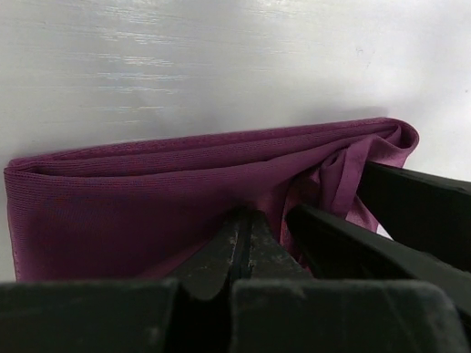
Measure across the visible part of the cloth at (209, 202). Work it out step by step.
Physical size ≈ 12.1 cm
Edge pixels: (9, 222), (355, 189)
Apparent size = √((355 - 9)² + (222 - 189)²) = 348 px
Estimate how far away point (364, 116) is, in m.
0.17
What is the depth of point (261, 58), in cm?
12.4
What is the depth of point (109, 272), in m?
0.12
